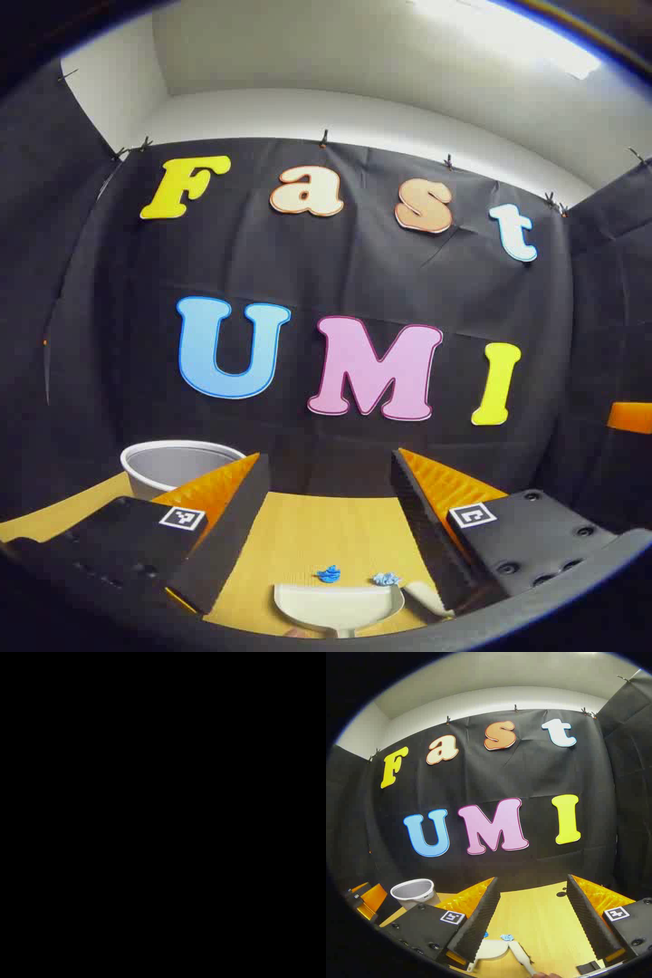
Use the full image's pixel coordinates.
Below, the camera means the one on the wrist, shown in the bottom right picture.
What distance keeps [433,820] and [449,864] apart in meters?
0.295

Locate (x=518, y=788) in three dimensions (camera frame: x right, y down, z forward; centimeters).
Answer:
(14.8, -15.4, 73.3)

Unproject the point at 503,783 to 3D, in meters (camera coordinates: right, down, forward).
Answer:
(0.069, -0.184, 0.733)

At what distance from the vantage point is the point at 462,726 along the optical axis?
0.749m

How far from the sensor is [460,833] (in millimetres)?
789

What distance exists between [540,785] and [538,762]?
0.493 feet

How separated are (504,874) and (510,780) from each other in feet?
1.939

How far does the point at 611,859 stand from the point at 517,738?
1.097 metres

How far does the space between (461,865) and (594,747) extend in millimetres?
1149

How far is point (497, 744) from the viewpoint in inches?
28.88

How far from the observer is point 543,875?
2.465 feet

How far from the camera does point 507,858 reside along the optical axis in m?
0.762

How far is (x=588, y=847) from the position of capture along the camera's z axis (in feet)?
2.309

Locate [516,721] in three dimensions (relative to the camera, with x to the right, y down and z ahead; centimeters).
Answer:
(12.4, -65.5, 71.3)

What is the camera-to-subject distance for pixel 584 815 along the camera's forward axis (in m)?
0.708

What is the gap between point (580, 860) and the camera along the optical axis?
2.375ft

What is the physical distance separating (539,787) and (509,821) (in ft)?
0.860

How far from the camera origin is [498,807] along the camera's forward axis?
0.745m
